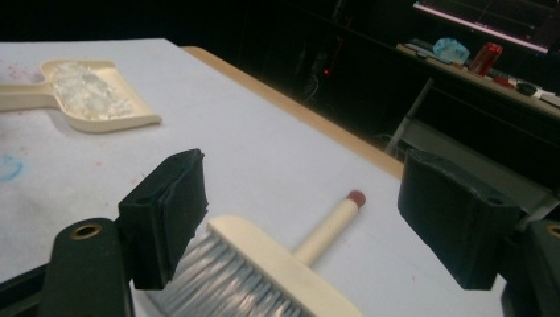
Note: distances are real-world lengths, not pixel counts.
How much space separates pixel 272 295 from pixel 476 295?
0.748 ft

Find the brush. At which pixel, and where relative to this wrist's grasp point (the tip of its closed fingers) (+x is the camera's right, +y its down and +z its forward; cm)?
(264,274), offset (-2.0, 8.5, 11.4)

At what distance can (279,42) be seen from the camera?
5.012 feet

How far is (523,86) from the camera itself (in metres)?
1.070

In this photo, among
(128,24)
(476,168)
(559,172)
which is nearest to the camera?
(128,24)

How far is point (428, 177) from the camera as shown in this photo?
0.084m

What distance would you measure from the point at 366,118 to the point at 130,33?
142.0cm

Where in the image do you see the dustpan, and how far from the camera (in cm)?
[93,93], 35.1 cm

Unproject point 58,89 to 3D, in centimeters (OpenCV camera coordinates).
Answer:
(-26.5, -8.3, 34.1)

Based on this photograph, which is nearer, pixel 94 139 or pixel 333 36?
pixel 94 139

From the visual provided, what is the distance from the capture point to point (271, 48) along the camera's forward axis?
60.89 inches

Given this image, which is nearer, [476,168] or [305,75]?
[476,168]

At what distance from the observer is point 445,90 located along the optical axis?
148.0 centimetres

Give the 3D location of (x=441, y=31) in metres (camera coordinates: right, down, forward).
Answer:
(0.872, -0.684, 1.531)

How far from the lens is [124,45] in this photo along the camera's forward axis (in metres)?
0.562

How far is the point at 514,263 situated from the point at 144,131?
1.238 ft

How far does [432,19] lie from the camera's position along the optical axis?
5.140 feet

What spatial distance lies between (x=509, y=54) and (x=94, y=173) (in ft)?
5.697

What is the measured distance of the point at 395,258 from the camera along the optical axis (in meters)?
0.308
